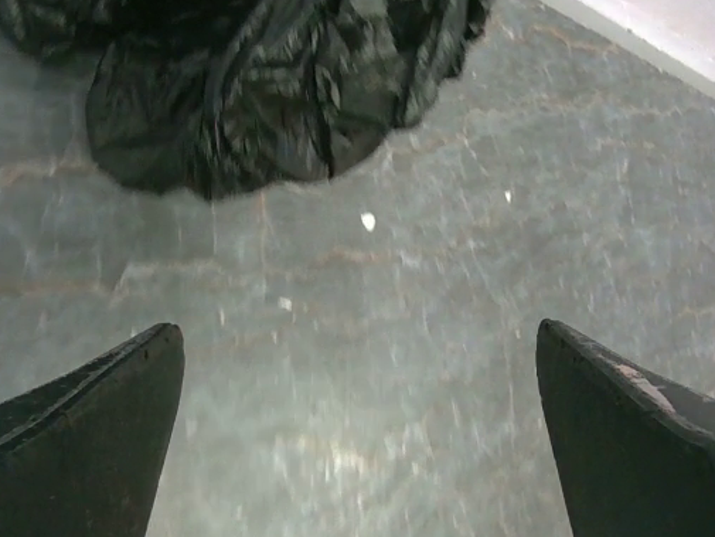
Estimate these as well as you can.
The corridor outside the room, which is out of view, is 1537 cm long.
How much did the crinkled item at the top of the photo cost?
I can't tell its cost from the photo.

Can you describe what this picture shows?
A view from above, between two dark gripper fingers, shows a grey, marble-like surface with a few small white specks and some crinkled dark plastic near the top.

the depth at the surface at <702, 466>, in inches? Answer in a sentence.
The z-distance from the camera to the surface at <702, 466> is 3.0 inches.

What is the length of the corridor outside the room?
1537 cm

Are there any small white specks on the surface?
Yes, a few small white specks are scattered on it.

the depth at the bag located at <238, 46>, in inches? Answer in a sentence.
The distance from the camera to the bag located at <238, 46> comes out to 6.0 inches.

